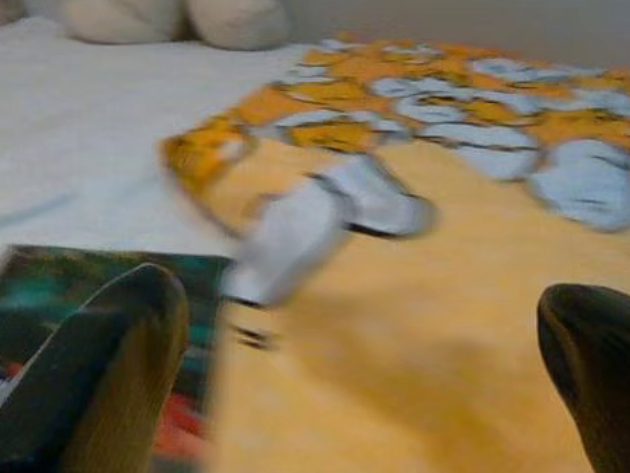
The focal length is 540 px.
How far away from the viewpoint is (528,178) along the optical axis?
0.524 metres

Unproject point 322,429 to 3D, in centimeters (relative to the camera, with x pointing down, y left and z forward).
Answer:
(8.8, -0.3, 24.5)

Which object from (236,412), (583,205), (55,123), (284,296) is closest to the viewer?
(236,412)

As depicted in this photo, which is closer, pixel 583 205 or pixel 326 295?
pixel 326 295

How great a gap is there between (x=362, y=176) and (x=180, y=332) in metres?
0.268

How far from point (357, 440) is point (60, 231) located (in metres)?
0.308

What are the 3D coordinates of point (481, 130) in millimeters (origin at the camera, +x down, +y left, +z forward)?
(-133, -210, 685)

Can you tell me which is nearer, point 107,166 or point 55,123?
point 107,166

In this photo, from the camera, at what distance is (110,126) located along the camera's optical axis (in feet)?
2.182

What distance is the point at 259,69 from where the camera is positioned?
0.963 m

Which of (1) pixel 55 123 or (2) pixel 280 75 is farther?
(2) pixel 280 75

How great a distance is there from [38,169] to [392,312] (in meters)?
0.429

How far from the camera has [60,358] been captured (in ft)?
0.221

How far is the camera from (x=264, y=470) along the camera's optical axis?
0.755 ft

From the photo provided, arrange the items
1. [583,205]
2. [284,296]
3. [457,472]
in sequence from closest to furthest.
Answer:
[457,472], [284,296], [583,205]

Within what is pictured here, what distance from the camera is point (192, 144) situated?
0.505 m

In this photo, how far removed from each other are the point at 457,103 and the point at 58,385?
2.607 feet

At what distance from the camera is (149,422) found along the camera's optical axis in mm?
83

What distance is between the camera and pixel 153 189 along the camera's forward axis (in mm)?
508

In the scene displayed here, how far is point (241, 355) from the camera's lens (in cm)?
28.8

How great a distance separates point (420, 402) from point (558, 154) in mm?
451

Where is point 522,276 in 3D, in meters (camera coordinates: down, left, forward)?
(0.019, -0.097, 0.252)
